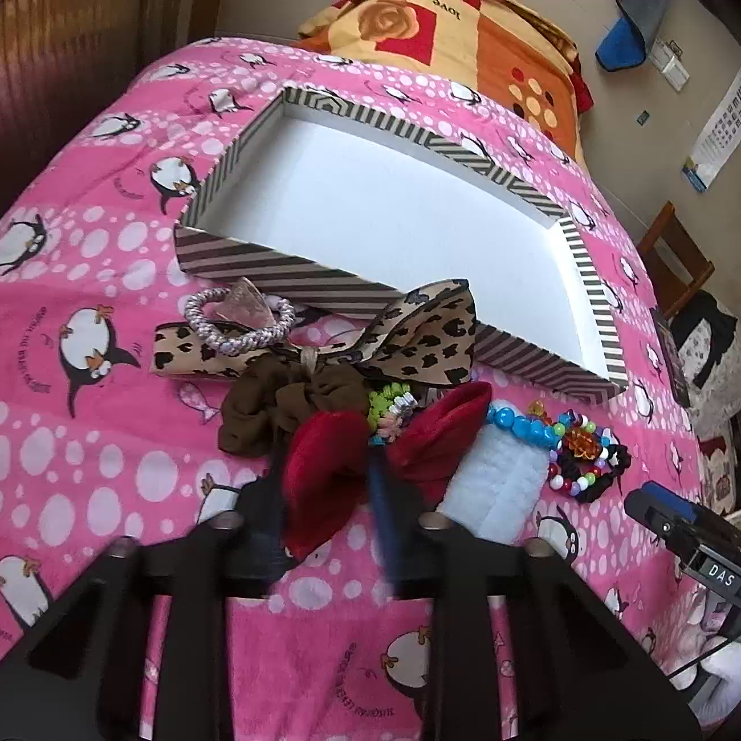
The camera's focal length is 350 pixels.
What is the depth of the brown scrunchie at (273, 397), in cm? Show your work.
True size ≈ 5.8 cm
Edge pixels: (223, 420), (355, 369)
Size in the image = √((355 − 223)² + (420 − 369)²) = 142 px
Depth = focal length × true size ÷ size in the image = 350 × 5.8 ÷ 142 = 14.3 cm
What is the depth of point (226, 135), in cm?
24.2
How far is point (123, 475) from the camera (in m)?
0.13
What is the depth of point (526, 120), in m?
0.41
